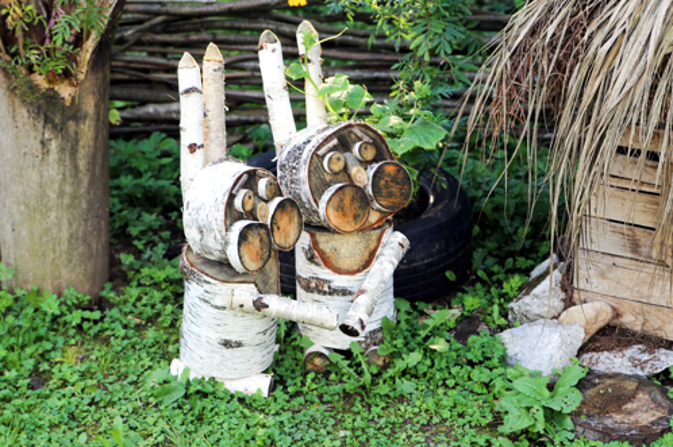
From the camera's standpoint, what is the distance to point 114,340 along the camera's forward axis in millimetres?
3106

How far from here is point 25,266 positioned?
327cm

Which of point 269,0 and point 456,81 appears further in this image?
point 269,0

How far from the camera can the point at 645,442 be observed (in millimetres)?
2472

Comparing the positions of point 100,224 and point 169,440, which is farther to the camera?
point 100,224

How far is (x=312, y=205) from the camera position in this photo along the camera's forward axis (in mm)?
2569

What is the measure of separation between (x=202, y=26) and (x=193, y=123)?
1.83 m

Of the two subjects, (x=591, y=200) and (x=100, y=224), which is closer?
(x=591, y=200)

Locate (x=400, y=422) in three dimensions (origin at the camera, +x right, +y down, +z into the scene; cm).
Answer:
(22, 69, 262)

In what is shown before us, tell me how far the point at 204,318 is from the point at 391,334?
72 centimetres

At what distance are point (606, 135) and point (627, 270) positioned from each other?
0.66m

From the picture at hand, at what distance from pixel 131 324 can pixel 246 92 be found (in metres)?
1.66

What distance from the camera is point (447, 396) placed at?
273 cm

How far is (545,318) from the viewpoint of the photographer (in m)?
2.96

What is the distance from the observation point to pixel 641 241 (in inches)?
110

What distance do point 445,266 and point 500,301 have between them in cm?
28

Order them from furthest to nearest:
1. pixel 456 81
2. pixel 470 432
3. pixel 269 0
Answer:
pixel 269 0
pixel 456 81
pixel 470 432

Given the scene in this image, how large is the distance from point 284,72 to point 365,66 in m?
1.48

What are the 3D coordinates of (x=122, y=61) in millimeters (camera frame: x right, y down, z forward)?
(-1195, -906, 4184)

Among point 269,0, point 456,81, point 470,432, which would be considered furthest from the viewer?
point 269,0

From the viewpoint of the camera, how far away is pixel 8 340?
3.04 meters

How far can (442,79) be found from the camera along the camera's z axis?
334cm

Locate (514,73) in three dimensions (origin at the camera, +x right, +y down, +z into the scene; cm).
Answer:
(65, -55, 272)
